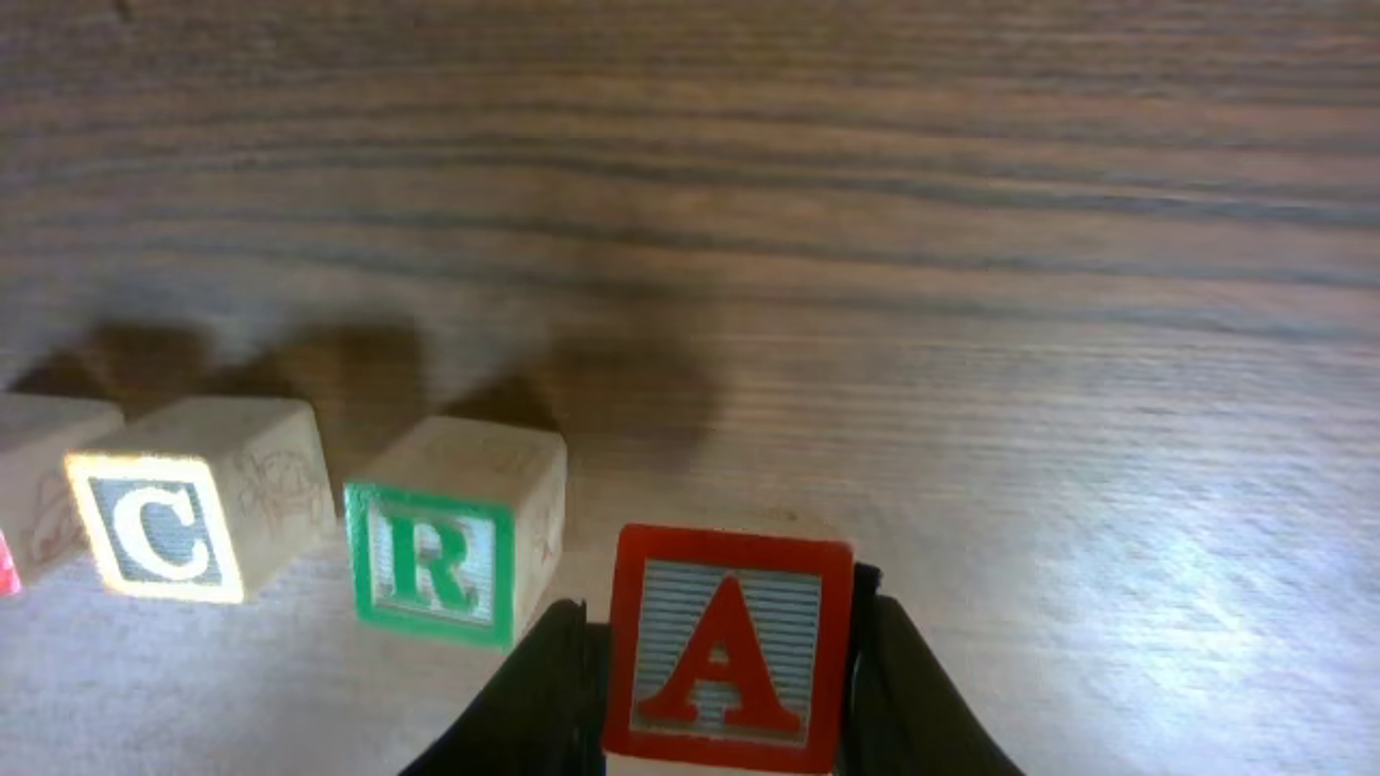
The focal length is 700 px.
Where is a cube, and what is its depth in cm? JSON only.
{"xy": [458, 499], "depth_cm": 11.3}
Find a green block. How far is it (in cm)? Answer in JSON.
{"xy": [428, 539], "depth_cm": 11.3}
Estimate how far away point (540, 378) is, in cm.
13.4
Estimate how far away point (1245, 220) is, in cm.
11.1
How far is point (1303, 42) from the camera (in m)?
0.102
